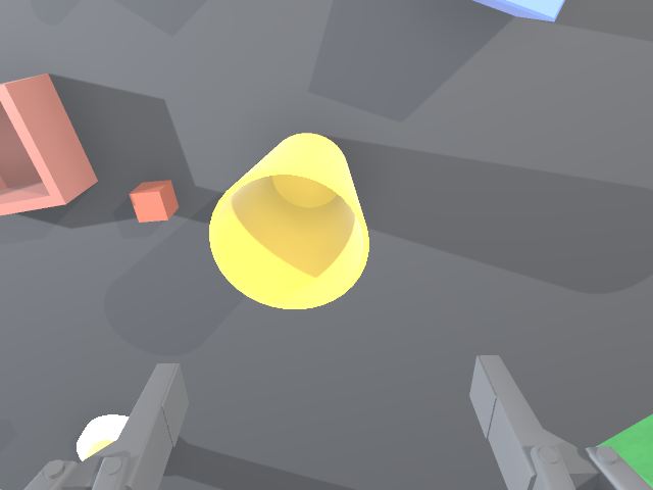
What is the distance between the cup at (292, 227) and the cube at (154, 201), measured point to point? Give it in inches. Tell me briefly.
Roughly 4.1 in in a straight line.
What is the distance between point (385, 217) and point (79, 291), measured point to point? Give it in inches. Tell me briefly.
Roughly 11.0 in in a straight line.
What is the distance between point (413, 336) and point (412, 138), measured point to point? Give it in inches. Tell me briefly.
Roughly 7.2 in in a straight line.
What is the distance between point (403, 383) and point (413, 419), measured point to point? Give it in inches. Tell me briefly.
Roughly 2.0 in in a straight line.
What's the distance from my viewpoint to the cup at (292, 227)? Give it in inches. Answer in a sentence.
It's about 12.7 in away.
